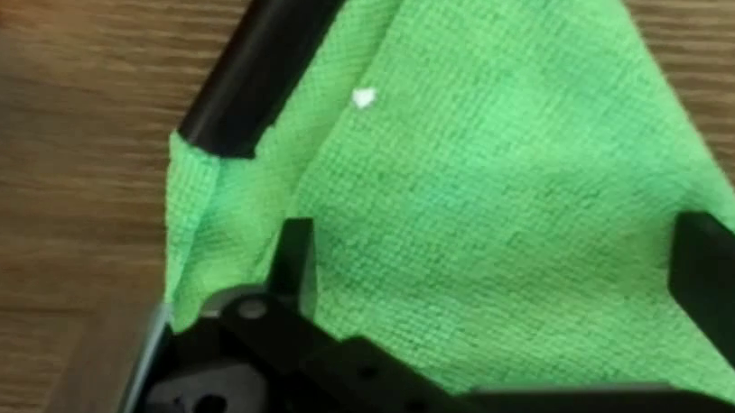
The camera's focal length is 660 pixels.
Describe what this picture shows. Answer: A bright green cloth lies on a brown wood-grain surface, with a black bar-shaped object at the upper left and parts of a black gripper along the lower edge and right side.
I'd like to know which is nearer the camera: the point at (60,345) or the folded green towel at (494,157). Answer: the folded green towel at (494,157)
Guess how far the point at (307,177) is from the lens. A rough figure will do. Don't use digits. Answer: seven inches
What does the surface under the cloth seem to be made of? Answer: Wood, or something wood-look
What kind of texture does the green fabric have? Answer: A bumpy, woven texture
Is the point at (37,102) nearer to the camera than the point at (246,41), or the other way round? Answer: the point at (246,41)
